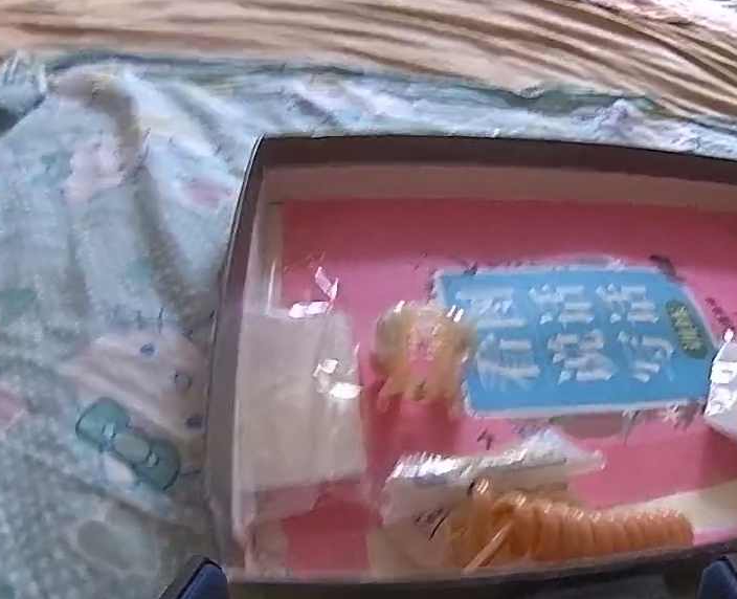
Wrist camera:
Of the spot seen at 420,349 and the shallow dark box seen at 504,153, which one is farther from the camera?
The shallow dark box
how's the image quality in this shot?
it's fairly blurry and soft, with bright glare on the shiny plastic.
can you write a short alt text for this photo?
an open box with a pink and blue printed sheet, clear packets and an orange ridged item sits on a pale patterned cloth.
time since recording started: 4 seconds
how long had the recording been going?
4 seconds
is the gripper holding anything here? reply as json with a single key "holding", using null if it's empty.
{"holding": null}
